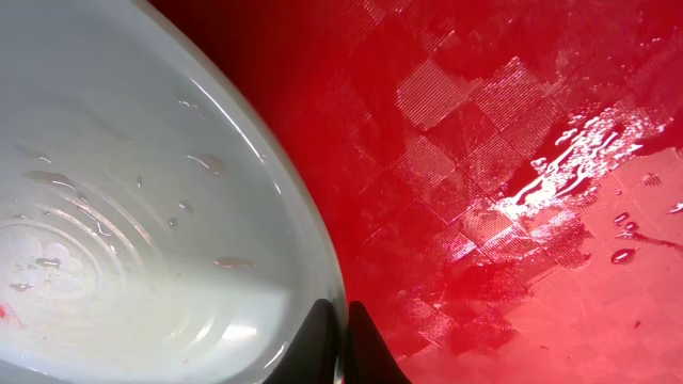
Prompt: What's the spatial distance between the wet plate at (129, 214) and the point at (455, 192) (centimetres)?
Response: Looks like 9.2 centimetres.

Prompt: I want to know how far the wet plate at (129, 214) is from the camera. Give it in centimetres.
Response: It's roughly 10.0 centimetres from the lens.

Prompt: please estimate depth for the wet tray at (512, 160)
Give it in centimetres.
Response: 8.6 centimetres, roughly.

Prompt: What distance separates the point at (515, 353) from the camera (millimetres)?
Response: Approximately 125 millimetres.

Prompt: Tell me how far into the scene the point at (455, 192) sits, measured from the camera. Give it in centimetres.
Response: I'd say 9.1 centimetres.

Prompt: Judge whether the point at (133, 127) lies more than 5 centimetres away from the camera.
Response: Yes.

